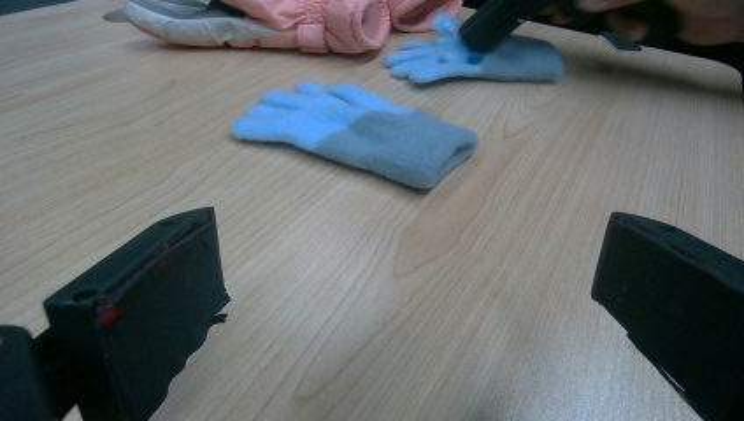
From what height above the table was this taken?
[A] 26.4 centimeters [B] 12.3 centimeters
B
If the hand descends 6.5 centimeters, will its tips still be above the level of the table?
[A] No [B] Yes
A
